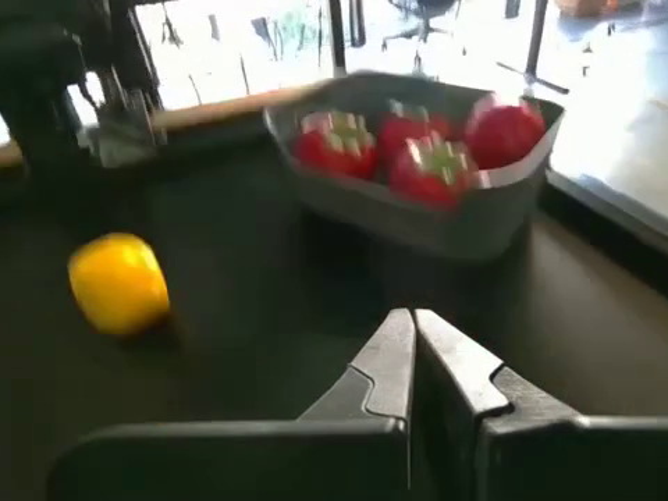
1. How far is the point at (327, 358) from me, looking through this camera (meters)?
~0.267 m
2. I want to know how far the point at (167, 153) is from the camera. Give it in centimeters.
~47.3 cm
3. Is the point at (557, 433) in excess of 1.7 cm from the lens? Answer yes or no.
Yes
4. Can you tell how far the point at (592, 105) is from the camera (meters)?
~2.523 m
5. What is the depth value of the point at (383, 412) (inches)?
~2.4 in
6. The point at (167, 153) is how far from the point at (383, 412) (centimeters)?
~46.4 cm
